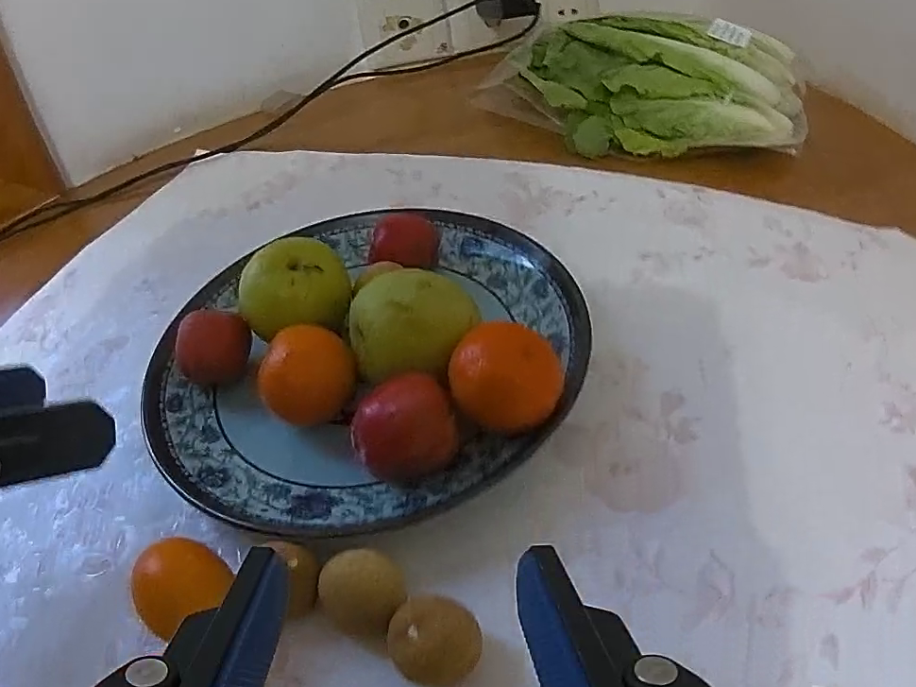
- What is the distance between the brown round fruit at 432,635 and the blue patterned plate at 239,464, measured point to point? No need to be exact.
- 10 centimetres
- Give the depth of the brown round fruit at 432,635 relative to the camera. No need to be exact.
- 14 centimetres
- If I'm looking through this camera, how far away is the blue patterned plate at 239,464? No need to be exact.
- 20 centimetres
